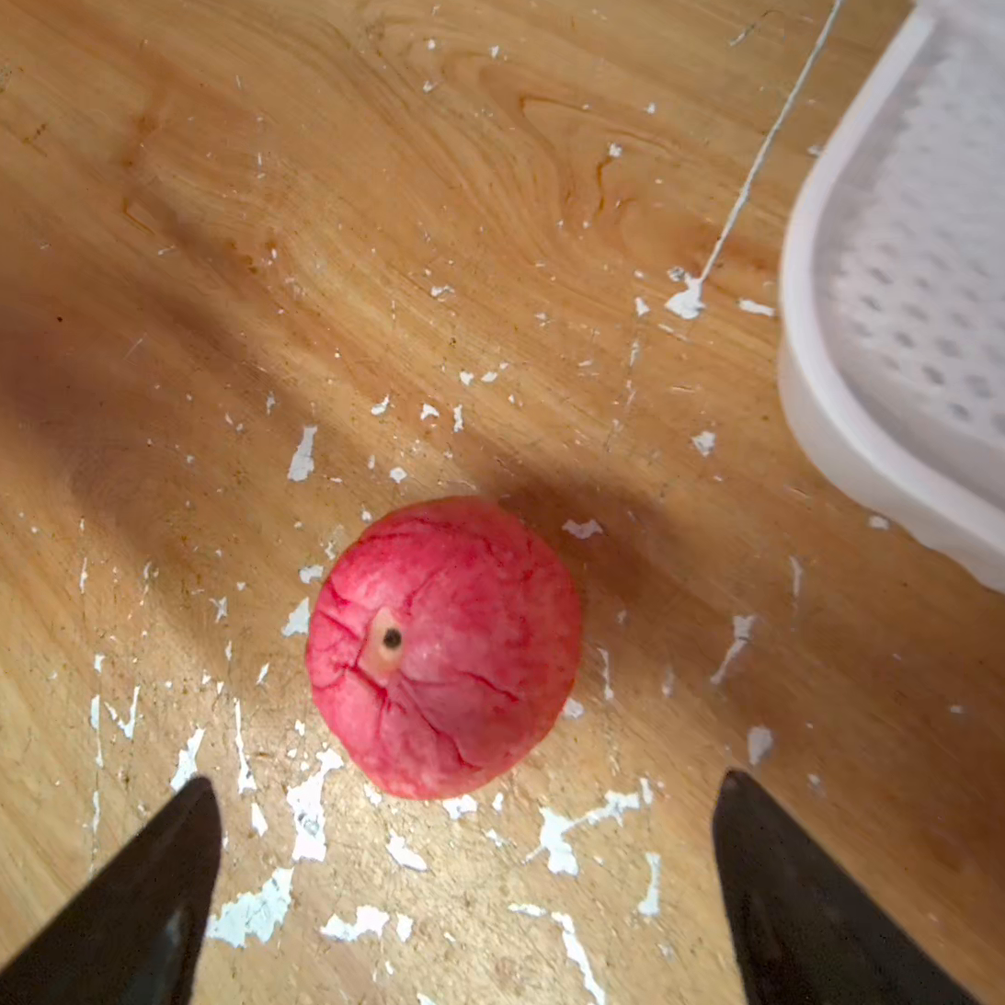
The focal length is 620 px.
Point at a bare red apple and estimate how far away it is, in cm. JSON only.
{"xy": [443, 648], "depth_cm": 13.6}
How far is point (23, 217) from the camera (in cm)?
28.6
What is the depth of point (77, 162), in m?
0.285
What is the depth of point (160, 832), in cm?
8.0
